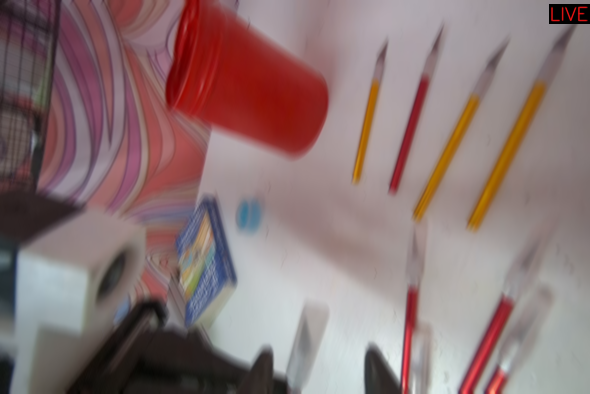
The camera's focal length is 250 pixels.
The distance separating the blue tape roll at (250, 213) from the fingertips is 32 centimeters.
